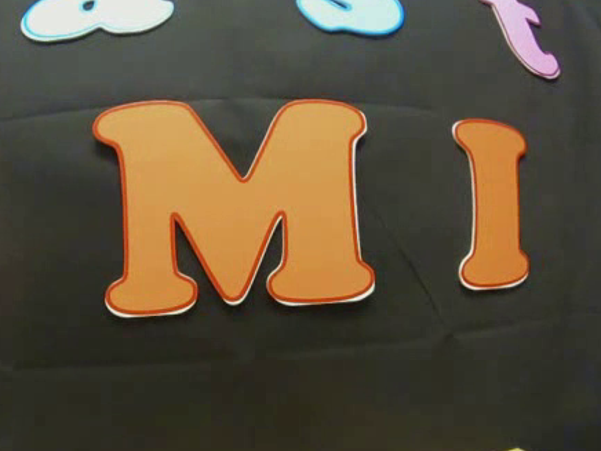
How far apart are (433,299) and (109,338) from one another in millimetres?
527

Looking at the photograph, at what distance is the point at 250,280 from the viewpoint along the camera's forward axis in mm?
630

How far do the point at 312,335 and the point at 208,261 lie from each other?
205 millimetres

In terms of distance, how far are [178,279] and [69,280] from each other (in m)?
0.158

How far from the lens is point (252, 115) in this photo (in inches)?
25.70

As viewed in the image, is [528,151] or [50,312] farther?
[528,151]

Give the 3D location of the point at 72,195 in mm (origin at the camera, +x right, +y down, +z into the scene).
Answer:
(-316, -60, 565)

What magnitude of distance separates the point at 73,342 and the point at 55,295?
0.083m

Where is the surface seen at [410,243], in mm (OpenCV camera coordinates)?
(181, 27, 712)

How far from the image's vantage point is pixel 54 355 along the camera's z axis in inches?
21.13

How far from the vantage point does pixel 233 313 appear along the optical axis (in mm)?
627

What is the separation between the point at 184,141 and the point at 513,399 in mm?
813

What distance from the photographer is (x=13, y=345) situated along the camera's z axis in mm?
517

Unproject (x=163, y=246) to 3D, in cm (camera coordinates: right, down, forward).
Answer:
(-19.2, 3.1, 59.9)

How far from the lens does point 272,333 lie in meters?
0.642

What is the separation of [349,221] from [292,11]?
41.6 cm

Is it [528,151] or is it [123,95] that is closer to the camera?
[123,95]

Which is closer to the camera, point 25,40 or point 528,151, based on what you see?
point 25,40

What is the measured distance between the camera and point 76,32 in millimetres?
592

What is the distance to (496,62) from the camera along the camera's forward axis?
812 millimetres

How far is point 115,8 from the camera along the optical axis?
61.3 cm
